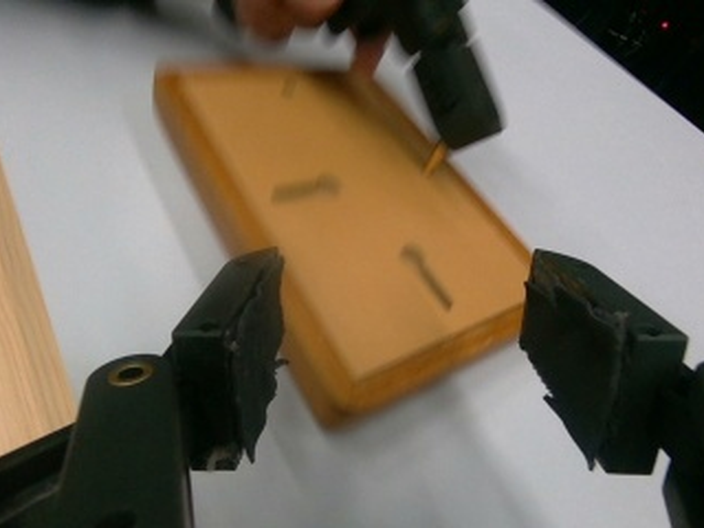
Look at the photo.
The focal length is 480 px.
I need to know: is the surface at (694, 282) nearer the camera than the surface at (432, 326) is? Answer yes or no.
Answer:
No.
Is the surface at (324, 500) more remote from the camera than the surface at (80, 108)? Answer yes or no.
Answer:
No.
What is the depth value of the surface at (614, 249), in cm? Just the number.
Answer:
27.0
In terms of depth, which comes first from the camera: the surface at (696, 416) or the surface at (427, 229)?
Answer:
surface at (696, 416)
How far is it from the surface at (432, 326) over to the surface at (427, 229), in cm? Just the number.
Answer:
4.7
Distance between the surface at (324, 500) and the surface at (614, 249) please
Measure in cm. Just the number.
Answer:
21.6
